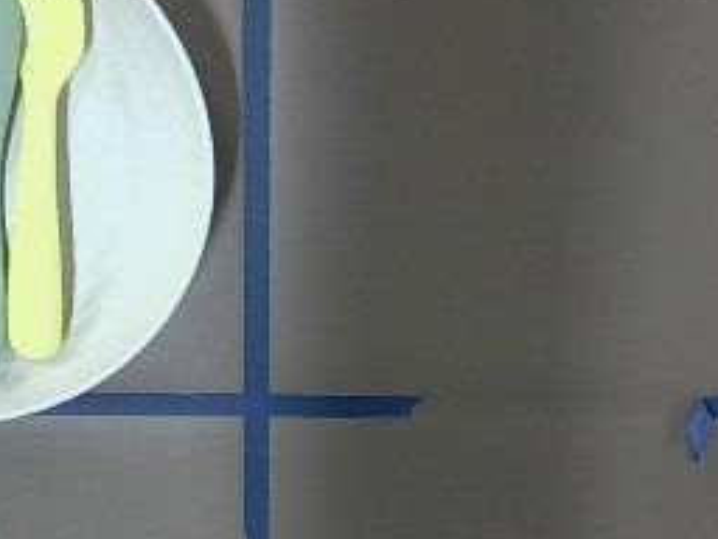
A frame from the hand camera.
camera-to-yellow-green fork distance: 448mm.
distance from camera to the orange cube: Not in the image.
